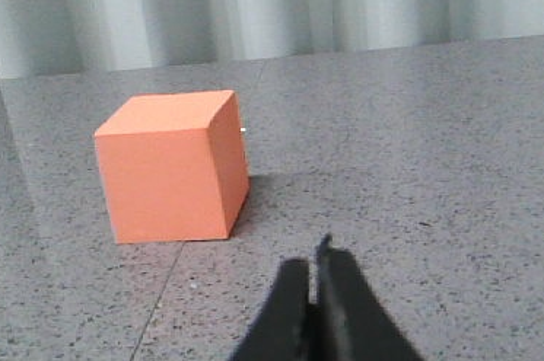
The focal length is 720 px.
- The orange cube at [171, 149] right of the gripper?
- no
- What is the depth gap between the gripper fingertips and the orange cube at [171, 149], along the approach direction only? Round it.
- About 23 centimetres, forward only.
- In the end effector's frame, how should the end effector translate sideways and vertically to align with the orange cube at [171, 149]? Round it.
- Shift 7 centimetres left and 7 centimetres down.
